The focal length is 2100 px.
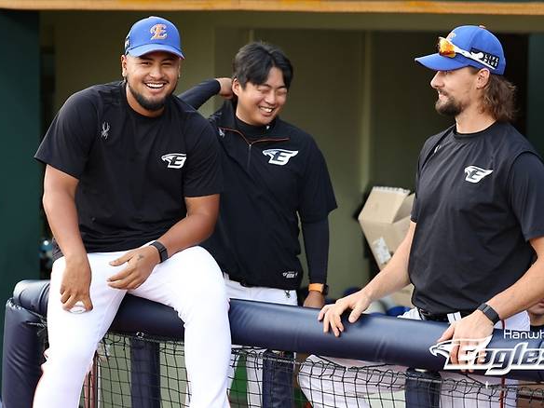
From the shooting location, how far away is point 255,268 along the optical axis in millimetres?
7958

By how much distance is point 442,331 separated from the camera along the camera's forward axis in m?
5.74

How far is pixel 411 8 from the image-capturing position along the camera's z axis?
29.0 feet

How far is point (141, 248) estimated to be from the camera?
6452mm

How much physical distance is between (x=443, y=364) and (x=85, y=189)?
159 cm

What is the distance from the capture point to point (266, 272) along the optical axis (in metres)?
8.00

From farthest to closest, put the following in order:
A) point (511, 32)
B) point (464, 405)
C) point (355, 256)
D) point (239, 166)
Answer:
1. point (355, 256)
2. point (511, 32)
3. point (239, 166)
4. point (464, 405)

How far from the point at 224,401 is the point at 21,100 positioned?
15.8ft

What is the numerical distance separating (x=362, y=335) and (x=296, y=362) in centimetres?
43

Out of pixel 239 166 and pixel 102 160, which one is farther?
pixel 239 166

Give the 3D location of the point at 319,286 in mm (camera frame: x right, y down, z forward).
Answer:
(182, 320, 8148)

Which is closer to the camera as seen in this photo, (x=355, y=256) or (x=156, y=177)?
(x=156, y=177)

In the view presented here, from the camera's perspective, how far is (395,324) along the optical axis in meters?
5.92

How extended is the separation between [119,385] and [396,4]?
2.33 m

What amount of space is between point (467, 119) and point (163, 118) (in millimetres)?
1088

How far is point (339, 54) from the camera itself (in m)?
13.9

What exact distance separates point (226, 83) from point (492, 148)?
8.65 feet

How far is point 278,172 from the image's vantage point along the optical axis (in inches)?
313

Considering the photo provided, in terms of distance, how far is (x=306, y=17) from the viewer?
11.2 metres

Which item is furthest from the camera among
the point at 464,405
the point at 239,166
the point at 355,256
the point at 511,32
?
the point at 355,256

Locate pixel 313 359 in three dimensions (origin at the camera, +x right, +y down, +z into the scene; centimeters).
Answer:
(13, 49, 657)

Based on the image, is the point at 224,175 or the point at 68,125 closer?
the point at 68,125

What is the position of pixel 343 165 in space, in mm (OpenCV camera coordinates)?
(471, -255, 13880)
